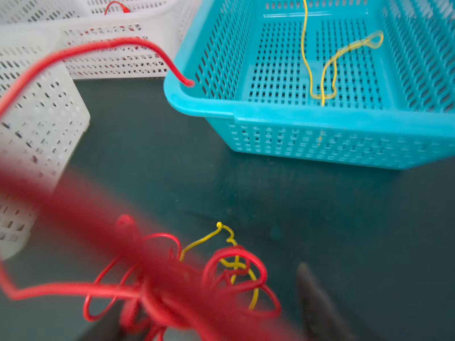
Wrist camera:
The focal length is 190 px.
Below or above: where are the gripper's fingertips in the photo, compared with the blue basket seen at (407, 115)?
below
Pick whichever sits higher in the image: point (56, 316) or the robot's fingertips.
the robot's fingertips
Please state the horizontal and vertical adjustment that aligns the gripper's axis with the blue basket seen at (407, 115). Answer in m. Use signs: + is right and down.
[0.101, -0.062]
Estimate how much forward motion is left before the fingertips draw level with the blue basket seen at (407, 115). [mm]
44
